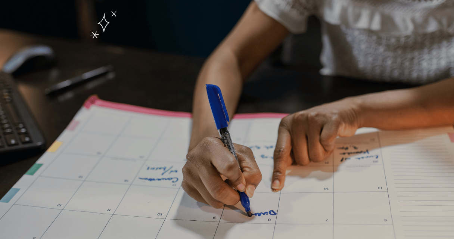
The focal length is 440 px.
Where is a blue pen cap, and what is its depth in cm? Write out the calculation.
Pixel: (217, 106)
Endpoints: (211, 84), (223, 127)
Apparent span = sqrt((223 - 211)^2 + (127 - 84)^2) = 45 px
Real span: about 4.6 cm
Depth = focal length * real span / apparent span = 440 * 4.6 / 45 = 45.0 cm
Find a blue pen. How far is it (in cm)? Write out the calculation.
Pixel: (224, 132)
Endpoints: (210, 84), (249, 216)
Apparent span = sqrt((249 - 210)^2 + (216 - 84)^2) = 138 px
Real span: about 14.2 cm
Depth = focal length * real span / apparent span = 440 * 14.2 / 138 = 45.3 cm
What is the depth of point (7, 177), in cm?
54.5
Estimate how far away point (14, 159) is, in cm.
57.8
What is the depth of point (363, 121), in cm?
57.1
